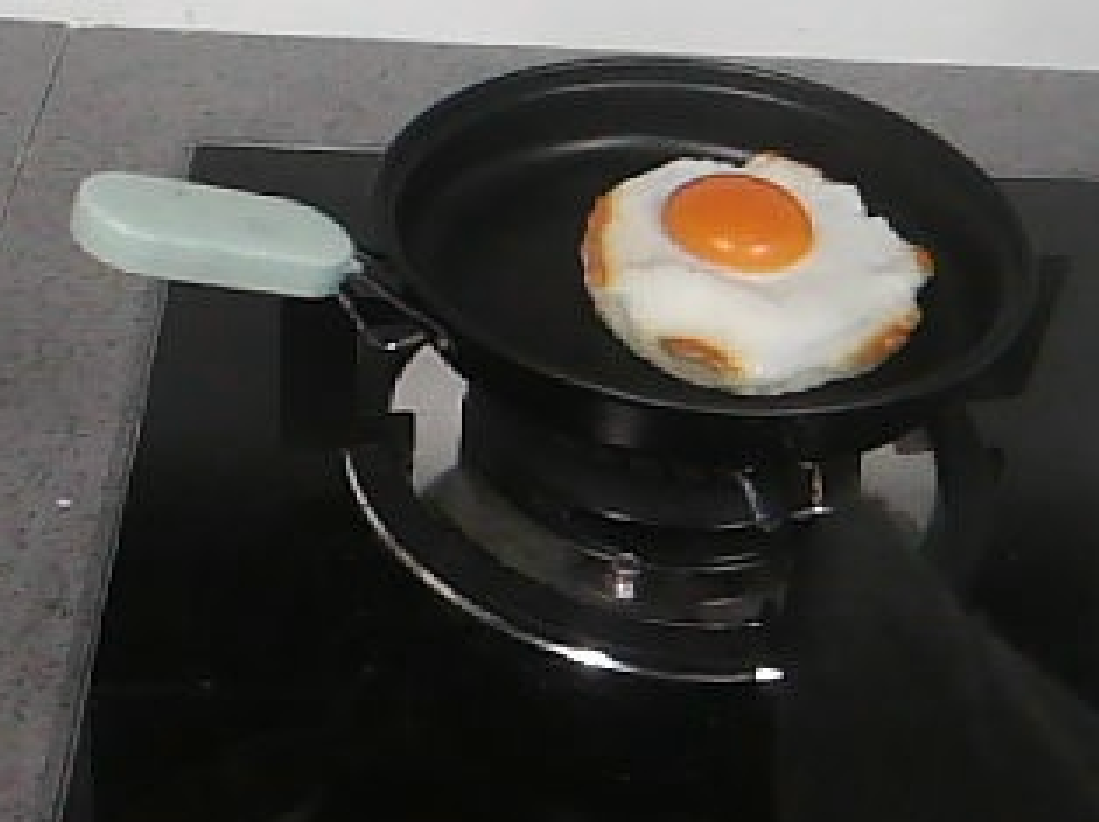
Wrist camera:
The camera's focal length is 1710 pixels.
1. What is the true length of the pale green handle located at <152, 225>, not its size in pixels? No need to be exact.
64 mm
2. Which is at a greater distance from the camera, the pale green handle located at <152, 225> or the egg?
The egg
